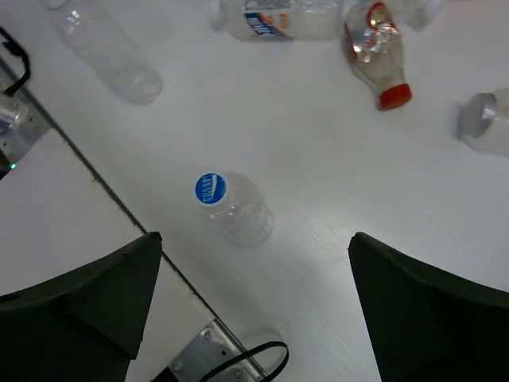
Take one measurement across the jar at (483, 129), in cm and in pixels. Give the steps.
Physical span ≈ 7.5 cm
Opposite edges: (483, 93), (483, 151)
Span in pixels = 151 - 93 = 58 px
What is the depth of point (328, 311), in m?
0.408
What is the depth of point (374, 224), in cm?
41.7
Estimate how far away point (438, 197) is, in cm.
41.0
